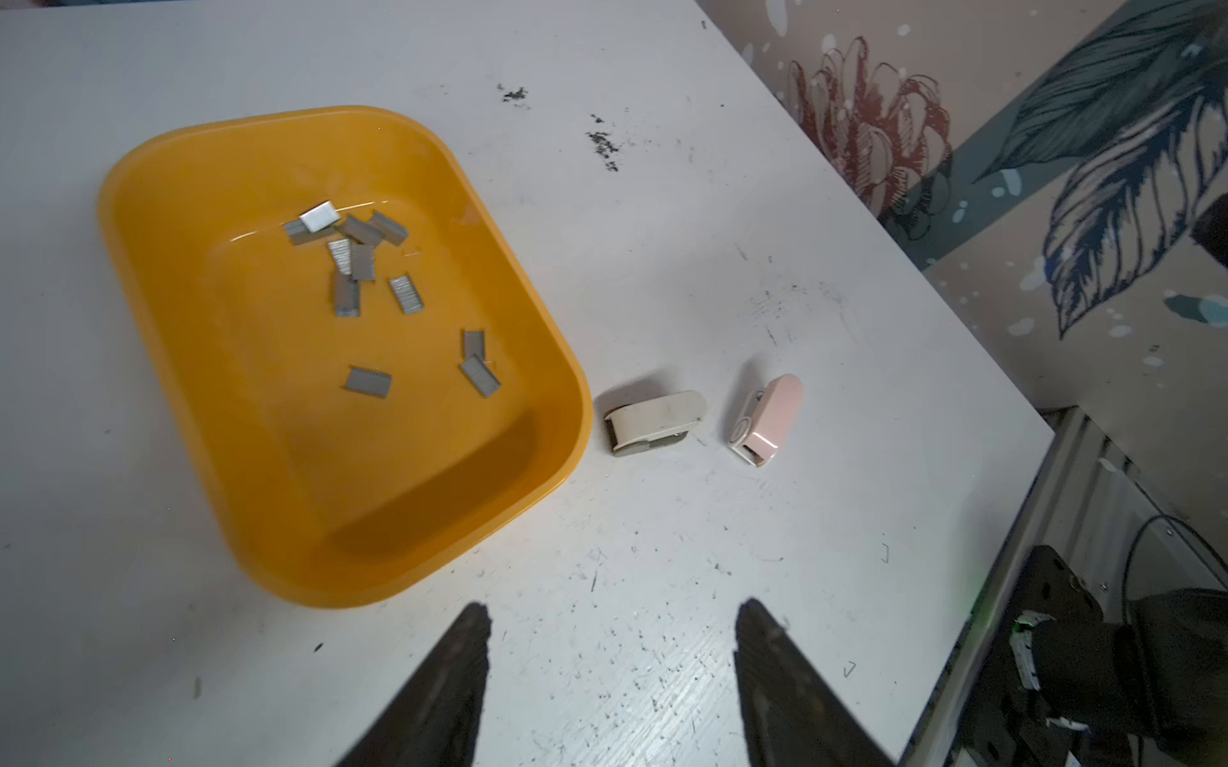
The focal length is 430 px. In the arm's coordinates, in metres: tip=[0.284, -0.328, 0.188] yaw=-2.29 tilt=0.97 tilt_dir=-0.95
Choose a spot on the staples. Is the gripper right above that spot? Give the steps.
Staples: at (362, 263)
Where the gripper would land: (507, 615)
Gap right in the image ~ -0.114 m
Gap up in the image ~ 0.193 m
Image right, in the arm's axes = (cos(yaw), sin(yaw)) = (cos(-2.29), sin(-2.29)) = (-0.659, -0.752)
Image up, in the arm's axes = (-sin(yaw), cos(yaw)) = (0.752, -0.659)
Move = gap right * image right + gap up * image up = -0.114 * (-0.659, -0.752) + 0.193 * (0.752, -0.659) = (0.220, -0.041) m
Target = tip + move = (0.284, -0.328) + (0.220, -0.041) = (0.504, -0.369) m
Length of the move = sqrt(0.220**2 + (-0.041)**2) = 0.224 m
Lined up (within 0.02 m)? 0.224 >= 0.02, so no
